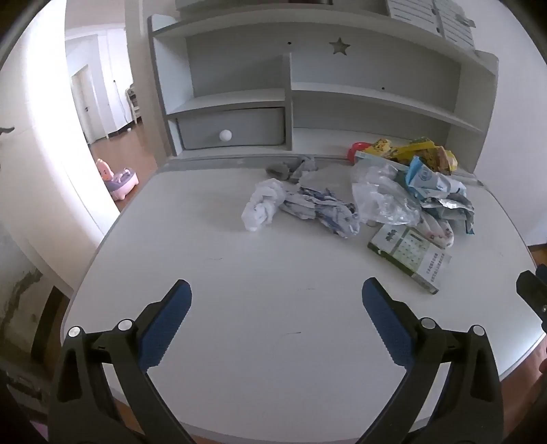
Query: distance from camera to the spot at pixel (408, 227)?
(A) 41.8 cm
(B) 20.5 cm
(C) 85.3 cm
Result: B
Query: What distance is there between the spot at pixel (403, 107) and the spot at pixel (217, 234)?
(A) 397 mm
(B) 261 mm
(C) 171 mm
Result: A
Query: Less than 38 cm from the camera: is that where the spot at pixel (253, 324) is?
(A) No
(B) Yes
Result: B
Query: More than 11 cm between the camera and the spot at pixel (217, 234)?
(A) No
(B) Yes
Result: B
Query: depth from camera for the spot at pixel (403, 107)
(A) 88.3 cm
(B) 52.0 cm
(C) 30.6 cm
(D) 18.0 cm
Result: C
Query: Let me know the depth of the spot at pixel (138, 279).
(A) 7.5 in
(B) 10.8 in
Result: A
